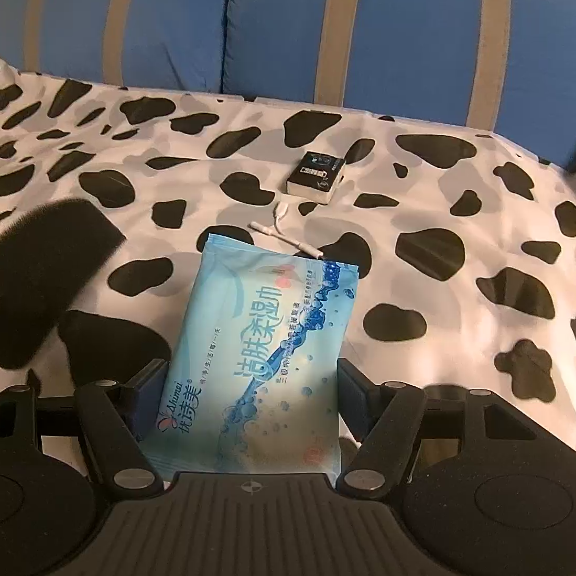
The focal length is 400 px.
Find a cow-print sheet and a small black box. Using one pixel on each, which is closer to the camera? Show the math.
Cow-print sheet: pixel (513, 275), depth: about 31.1 cm
Small black box: pixel (315, 178), depth: about 42.4 cm
Depths: 31.1 < 42.4
Closer to the camera: cow-print sheet
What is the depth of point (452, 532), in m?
0.041
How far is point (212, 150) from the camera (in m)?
0.505
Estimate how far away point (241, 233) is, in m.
0.391
